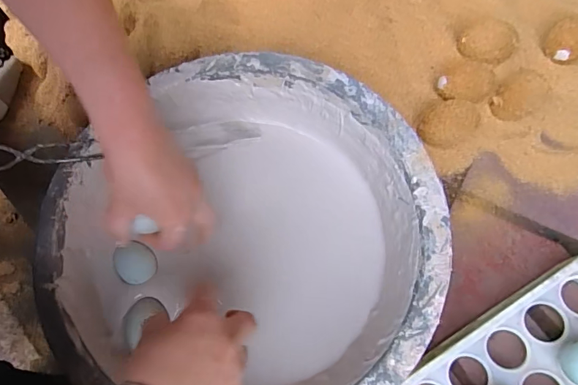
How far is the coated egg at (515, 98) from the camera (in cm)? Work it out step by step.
Edge pixels: (539, 74), (497, 119)
True span ≈ 7.1 cm
Span in pixels = √((539 - 497)² + (119 - 74)²) = 62 px
Focal length ≈ 410 px
Depth = focal length × true span / span in pixels = 410 × 7.1 / 62 = 47.0 cm
